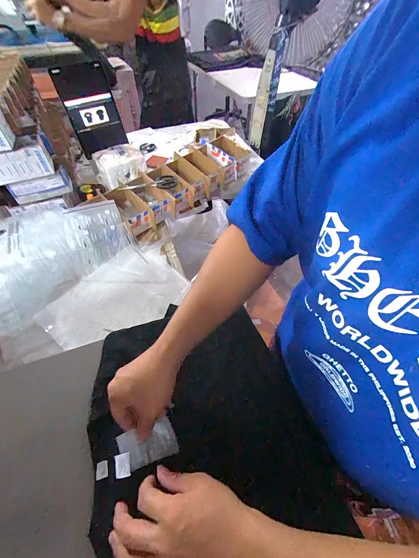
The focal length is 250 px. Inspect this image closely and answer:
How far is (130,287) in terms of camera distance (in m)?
0.69

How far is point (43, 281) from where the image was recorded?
25.41 inches

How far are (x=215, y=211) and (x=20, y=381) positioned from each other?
1213mm

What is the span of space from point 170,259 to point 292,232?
1.705 feet

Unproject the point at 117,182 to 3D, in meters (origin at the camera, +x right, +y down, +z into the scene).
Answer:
(-0.311, -0.330, 0.838)

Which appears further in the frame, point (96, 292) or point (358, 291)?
point (96, 292)

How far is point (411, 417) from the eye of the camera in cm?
19.9

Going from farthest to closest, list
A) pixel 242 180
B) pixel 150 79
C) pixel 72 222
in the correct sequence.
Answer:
pixel 150 79 → pixel 242 180 → pixel 72 222

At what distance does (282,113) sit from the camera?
4.437ft

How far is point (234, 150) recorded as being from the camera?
3.158ft

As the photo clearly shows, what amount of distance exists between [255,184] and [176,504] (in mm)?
378

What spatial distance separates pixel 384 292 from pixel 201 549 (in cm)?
29.8

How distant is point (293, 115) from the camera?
1390 mm

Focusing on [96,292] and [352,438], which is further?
[96,292]

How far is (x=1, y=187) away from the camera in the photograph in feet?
2.28

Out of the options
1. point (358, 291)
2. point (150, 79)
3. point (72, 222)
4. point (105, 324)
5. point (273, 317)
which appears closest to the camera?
point (358, 291)

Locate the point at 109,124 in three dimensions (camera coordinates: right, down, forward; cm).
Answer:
(-36.7, -56.6, 90.5)

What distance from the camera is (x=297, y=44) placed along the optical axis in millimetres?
1017

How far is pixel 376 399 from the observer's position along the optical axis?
242 mm

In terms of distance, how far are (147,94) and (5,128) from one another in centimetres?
156.3

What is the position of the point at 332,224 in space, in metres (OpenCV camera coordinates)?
(0.111, -0.049, 0.224)

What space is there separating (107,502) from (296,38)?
58.79 inches

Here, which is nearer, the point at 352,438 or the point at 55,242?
the point at 352,438
